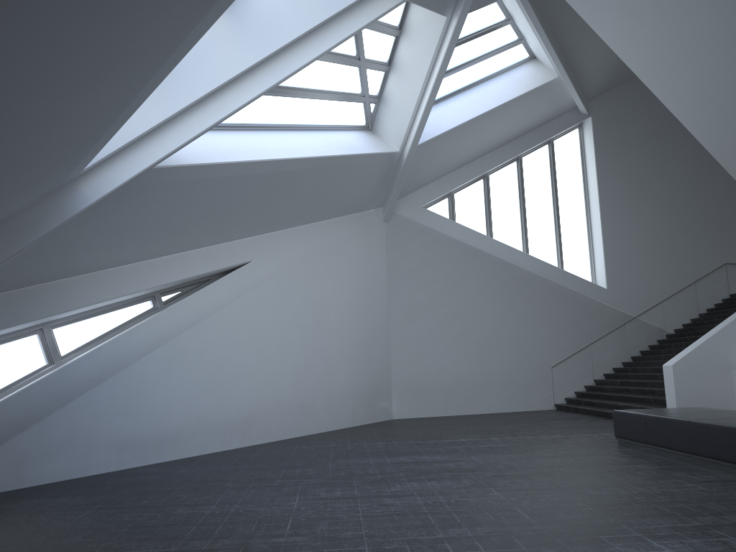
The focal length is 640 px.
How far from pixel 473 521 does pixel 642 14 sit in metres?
10.2

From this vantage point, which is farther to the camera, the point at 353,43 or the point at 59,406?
the point at 353,43

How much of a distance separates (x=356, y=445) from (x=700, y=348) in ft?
24.3

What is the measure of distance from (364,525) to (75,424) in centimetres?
528

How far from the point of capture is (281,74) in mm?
9862

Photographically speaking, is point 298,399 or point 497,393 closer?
point 298,399

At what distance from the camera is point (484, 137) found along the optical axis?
19.0m

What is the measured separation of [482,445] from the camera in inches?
433

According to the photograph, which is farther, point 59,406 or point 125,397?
point 125,397

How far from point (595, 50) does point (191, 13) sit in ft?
58.4

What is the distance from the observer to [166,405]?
1049cm

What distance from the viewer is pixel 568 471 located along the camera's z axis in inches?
318

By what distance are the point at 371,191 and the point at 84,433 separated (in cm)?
987

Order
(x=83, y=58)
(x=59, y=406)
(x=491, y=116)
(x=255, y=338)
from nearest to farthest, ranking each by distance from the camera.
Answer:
1. (x=83, y=58)
2. (x=59, y=406)
3. (x=255, y=338)
4. (x=491, y=116)

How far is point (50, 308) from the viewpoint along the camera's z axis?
9.18 meters

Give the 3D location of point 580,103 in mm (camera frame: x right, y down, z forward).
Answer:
(6819, -5526, 20463)

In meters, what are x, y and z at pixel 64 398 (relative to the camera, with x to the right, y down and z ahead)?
(-4.24, 1.71, 8.90)

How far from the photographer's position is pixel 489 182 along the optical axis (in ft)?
67.0

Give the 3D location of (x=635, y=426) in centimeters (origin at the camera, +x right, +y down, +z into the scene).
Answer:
(412, 231, 980)

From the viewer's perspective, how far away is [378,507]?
6339mm

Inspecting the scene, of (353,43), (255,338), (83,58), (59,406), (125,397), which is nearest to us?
(83,58)

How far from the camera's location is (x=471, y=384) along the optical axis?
18525 mm

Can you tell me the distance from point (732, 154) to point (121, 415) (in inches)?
528
